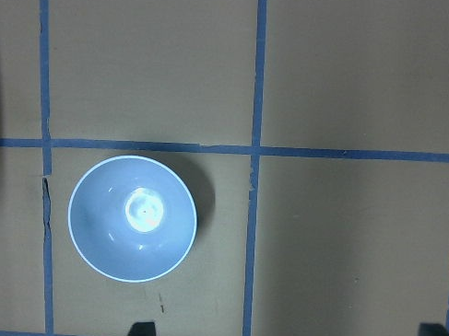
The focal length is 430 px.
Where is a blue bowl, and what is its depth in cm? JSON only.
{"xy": [133, 217], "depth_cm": 50.1}
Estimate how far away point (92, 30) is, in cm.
47.8
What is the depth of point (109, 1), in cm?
47.3
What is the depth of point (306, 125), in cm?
48.3
